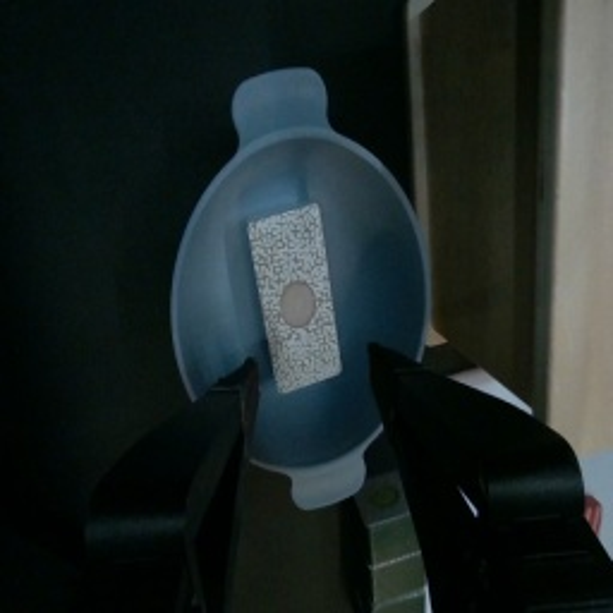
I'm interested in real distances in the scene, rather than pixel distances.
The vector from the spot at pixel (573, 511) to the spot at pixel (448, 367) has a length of 17.6 cm.
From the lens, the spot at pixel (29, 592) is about 20.2 cm away.
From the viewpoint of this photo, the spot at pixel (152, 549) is 6.9 cm away.
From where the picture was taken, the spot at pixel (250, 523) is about 24.5 cm away.
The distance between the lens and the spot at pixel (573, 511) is 7.2 cm.
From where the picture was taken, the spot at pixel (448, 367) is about 24.3 cm away.
